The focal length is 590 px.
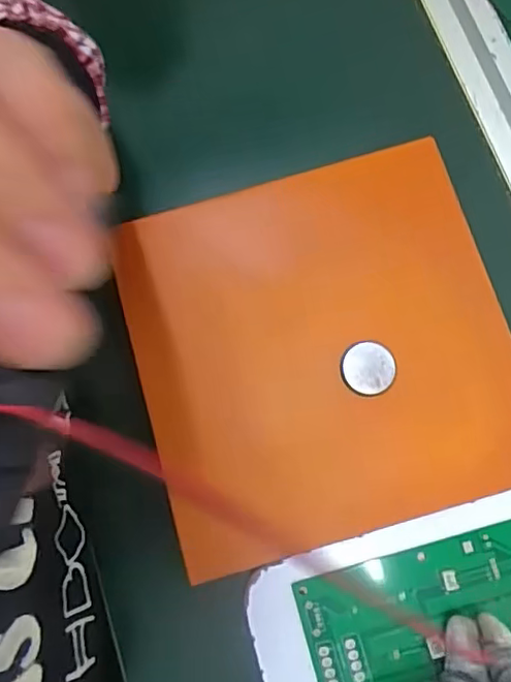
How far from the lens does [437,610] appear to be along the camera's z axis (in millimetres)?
295

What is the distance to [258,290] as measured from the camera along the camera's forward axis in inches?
14.04

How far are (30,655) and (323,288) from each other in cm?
23.9

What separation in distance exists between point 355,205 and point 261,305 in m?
0.082

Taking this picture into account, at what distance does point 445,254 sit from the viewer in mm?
350

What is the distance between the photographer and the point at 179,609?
537mm

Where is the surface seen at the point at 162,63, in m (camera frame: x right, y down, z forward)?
(-0.097, -0.291, 0.614)

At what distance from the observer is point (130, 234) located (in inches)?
13.16

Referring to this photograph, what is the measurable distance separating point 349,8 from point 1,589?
542 mm

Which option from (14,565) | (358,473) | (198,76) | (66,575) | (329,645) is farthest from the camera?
(198,76)

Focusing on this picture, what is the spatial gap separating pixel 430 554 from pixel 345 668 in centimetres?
7.0

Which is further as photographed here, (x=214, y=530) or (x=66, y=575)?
(x=214, y=530)

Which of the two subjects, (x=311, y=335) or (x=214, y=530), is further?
(x=311, y=335)

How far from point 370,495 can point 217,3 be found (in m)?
0.477

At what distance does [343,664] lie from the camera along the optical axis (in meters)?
0.294

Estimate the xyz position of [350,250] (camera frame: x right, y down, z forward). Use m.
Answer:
(0.058, -0.055, 0.356)

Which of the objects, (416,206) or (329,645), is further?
(416,206)

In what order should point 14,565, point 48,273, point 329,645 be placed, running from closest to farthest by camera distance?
1. point 48,273
2. point 14,565
3. point 329,645

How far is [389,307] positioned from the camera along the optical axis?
0.361 m

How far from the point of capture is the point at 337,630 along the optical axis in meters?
0.296

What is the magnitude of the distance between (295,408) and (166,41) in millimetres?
433

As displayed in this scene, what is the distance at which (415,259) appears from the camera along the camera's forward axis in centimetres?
35.5

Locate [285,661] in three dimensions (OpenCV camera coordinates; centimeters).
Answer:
(1.5, 16.0, 29.7)
